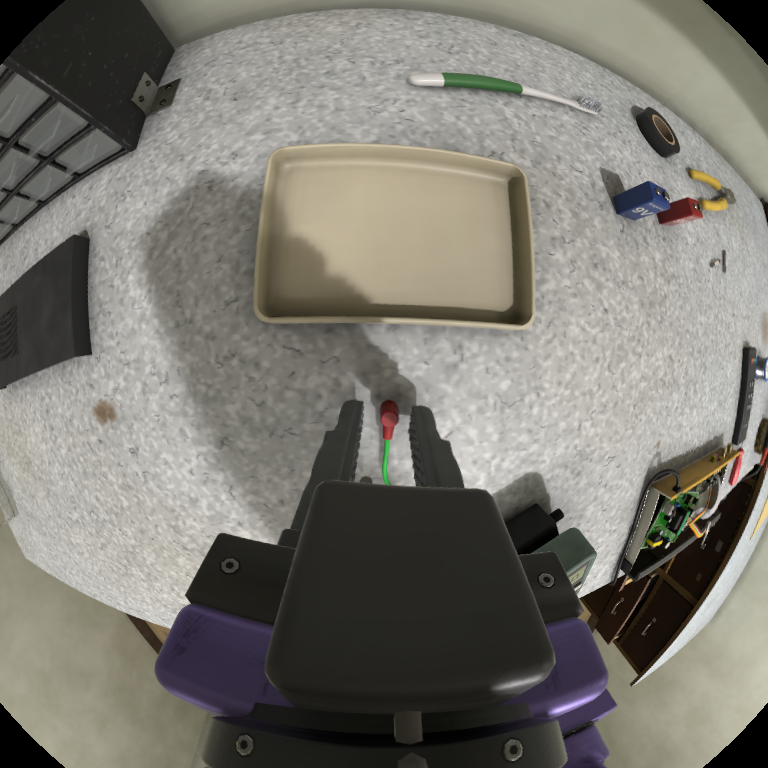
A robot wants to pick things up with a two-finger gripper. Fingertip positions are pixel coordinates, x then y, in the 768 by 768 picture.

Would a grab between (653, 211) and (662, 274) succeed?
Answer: No

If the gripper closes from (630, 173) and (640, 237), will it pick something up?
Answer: Yes

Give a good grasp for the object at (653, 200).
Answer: [[632, 183], [641, 225]]

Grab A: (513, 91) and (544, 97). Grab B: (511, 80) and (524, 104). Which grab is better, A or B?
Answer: B

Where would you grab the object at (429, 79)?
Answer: [[503, 73], [522, 109]]

